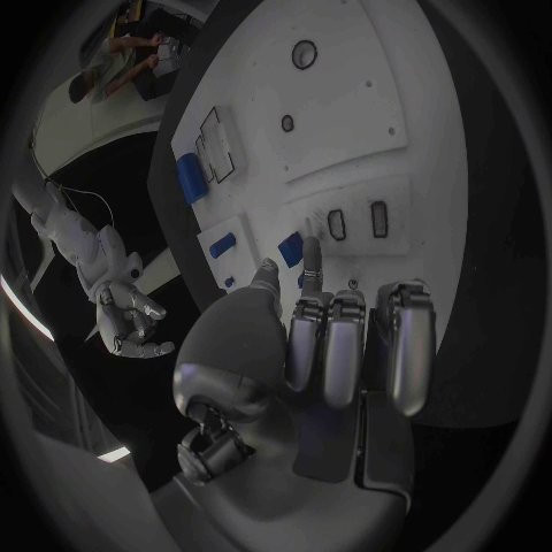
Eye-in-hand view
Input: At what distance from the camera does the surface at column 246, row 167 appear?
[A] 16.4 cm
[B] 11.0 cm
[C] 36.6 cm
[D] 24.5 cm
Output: [A] 16.4 cm
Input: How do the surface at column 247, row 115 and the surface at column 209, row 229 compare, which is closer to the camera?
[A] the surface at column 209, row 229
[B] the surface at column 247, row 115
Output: [B] the surface at column 247, row 115
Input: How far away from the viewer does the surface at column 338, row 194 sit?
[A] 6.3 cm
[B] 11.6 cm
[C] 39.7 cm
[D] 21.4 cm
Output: [B] 11.6 cm
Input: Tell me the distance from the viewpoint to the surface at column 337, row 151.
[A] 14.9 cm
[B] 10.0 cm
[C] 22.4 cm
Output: [B] 10.0 cm
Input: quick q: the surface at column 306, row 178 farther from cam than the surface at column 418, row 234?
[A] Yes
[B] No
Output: [A] Yes
